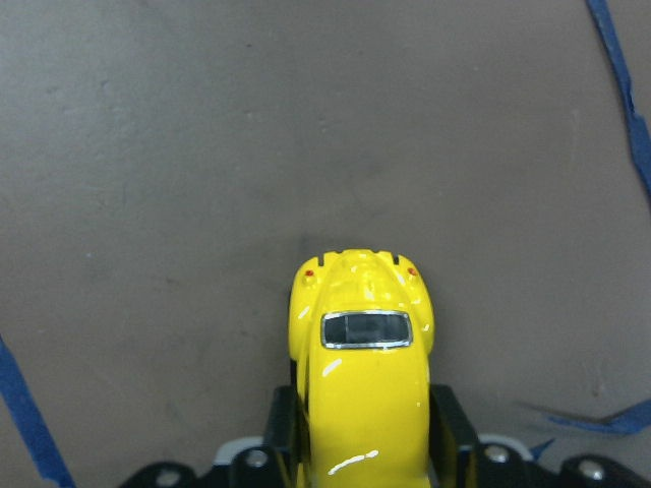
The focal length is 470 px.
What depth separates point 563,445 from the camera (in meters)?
0.176

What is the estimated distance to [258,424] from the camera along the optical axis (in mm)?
172

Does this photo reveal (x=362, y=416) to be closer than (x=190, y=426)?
Yes

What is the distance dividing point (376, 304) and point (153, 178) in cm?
8.9

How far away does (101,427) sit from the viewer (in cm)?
17.0

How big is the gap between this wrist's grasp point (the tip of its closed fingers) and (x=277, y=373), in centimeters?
3.5

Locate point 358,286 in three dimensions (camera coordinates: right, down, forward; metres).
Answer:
(0.008, 0.014, 0.146)

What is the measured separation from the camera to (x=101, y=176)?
0.535 ft

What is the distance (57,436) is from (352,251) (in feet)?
0.415

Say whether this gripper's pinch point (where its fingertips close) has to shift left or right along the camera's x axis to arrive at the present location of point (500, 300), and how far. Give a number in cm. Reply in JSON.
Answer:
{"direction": "right", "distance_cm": 5.1}

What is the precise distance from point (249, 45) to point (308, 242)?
0.071 meters

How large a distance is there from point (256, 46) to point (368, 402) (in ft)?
0.400

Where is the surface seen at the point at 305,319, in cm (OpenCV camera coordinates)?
(-0.8, 2.5, 14.9)

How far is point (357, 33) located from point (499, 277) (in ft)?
0.329

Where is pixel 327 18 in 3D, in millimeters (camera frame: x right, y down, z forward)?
(-2, -77, 162)

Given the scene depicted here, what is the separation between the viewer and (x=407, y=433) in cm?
13.3

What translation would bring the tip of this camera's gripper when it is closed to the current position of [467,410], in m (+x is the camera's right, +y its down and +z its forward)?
(0.039, 0.003, 0.014)

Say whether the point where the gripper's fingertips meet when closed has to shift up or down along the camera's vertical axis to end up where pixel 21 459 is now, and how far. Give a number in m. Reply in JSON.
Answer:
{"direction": "down", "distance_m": 0.019}

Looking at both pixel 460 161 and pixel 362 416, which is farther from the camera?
pixel 460 161

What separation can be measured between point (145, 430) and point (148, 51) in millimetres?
134

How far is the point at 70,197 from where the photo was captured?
6.43 inches

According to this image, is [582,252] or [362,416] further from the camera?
[582,252]

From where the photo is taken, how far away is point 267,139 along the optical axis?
16.4cm

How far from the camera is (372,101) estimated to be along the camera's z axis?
0.540ft

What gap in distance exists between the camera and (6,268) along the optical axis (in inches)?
6.47
